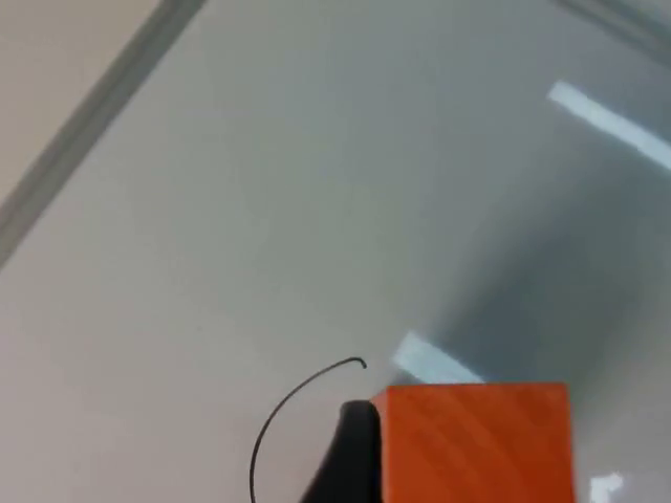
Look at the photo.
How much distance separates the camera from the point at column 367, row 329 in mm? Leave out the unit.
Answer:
279
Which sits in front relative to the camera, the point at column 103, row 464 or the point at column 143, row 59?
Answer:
point at column 103, row 464
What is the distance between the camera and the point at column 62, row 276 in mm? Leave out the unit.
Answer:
279
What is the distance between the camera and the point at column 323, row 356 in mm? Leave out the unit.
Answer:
274
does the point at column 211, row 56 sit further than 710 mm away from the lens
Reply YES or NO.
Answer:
NO
